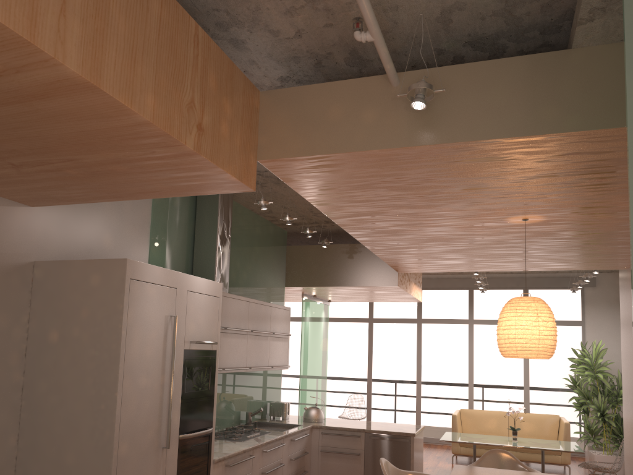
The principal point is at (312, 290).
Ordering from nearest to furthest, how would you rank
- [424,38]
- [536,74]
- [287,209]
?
[536,74], [424,38], [287,209]

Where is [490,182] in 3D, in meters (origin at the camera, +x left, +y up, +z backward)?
(-1.06, 0.64, -3.24)

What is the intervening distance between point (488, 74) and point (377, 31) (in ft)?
2.15

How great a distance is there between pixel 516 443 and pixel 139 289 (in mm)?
6218

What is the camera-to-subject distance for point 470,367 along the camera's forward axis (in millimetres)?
10774

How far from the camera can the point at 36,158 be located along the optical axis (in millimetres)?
2563

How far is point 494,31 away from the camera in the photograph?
2759 millimetres

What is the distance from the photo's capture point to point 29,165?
2.68 m

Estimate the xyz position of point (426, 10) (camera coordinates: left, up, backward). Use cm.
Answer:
(-55, 134, -261)

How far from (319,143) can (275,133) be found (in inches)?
10.5

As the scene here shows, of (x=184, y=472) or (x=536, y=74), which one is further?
(x=184, y=472)

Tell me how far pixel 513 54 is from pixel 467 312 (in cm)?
839

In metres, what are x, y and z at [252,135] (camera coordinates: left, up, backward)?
(0.32, 0.84, -2.95)

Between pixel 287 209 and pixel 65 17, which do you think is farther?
pixel 287 209

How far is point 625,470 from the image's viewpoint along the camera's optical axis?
20.5 ft

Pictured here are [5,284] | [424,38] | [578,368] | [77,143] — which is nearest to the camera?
[77,143]

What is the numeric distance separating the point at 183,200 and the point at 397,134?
290cm

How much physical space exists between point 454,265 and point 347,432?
228cm

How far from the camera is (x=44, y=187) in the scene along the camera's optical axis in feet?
10.0

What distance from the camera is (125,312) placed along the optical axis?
3265 millimetres

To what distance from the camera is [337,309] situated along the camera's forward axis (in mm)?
11824

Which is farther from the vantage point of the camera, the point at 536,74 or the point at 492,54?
the point at 492,54

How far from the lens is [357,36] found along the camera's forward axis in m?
2.39
